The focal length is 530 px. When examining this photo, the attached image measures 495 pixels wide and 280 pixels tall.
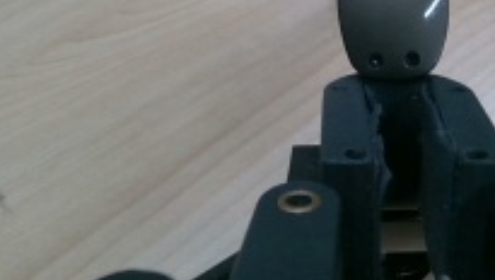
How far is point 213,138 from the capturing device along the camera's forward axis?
256mm

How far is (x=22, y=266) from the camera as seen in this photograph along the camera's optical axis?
0.799ft

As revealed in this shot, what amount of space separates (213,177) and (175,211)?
0.022 m

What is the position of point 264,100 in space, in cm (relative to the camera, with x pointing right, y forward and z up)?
(0.9, 26.1, 2.0)

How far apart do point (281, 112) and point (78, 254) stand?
10.7 centimetres

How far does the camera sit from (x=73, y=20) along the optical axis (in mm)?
303

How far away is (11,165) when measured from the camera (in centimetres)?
26.7

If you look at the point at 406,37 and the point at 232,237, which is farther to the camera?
the point at 232,237

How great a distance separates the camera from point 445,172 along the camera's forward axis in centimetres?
8.1

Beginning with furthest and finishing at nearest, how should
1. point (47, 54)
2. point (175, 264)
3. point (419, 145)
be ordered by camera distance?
point (47, 54)
point (175, 264)
point (419, 145)

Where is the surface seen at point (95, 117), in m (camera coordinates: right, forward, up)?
(-0.072, 0.272, 0.012)

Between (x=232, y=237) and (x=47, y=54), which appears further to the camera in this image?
(x=47, y=54)

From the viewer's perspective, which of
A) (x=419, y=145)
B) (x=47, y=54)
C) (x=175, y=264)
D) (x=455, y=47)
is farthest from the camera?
(x=47, y=54)

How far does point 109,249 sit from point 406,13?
6.98 inches

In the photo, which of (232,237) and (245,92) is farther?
(245,92)

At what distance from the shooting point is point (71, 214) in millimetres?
251

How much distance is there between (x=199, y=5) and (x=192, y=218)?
121 millimetres

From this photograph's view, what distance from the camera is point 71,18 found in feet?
0.998

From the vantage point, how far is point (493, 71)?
0.811 ft

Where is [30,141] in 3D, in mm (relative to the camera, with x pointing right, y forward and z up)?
(-101, 271, 0)

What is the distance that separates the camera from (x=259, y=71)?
0.269m

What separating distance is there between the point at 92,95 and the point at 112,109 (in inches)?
0.55
